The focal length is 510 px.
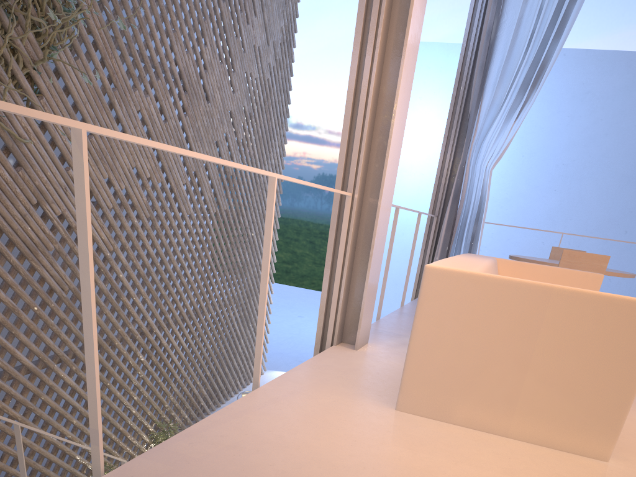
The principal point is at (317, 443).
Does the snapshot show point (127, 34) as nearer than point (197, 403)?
Yes

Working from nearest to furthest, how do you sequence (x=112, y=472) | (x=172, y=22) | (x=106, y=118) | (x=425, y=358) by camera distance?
1. (x=112, y=472)
2. (x=425, y=358)
3. (x=106, y=118)
4. (x=172, y=22)

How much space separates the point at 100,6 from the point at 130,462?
275 cm

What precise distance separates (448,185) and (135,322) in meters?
2.16

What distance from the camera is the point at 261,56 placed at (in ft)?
13.5

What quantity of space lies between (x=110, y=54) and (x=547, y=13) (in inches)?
89.8

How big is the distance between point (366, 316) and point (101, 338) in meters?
1.81

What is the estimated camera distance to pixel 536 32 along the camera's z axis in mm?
2790

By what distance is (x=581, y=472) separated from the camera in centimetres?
107

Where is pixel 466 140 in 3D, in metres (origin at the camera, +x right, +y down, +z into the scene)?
(0.85, -1.73, 2.91)

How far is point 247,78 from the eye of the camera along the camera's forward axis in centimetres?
399

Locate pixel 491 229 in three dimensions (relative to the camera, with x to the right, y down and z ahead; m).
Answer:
(2.94, -3.63, 8.64)

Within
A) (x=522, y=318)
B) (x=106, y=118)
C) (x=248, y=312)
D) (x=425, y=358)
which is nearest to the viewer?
(x=522, y=318)

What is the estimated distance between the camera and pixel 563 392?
112 cm

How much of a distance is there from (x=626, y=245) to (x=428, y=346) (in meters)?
8.78

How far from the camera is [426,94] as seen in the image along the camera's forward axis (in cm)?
829

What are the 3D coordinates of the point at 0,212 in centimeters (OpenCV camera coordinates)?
(-130, -95, 210)

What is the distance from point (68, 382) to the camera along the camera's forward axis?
8.93 ft

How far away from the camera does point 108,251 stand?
2.81 metres

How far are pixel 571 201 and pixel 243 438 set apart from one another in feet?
29.8

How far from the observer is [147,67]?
2.80 m

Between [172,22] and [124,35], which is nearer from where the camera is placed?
[124,35]

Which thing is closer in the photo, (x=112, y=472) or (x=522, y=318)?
(x=112, y=472)
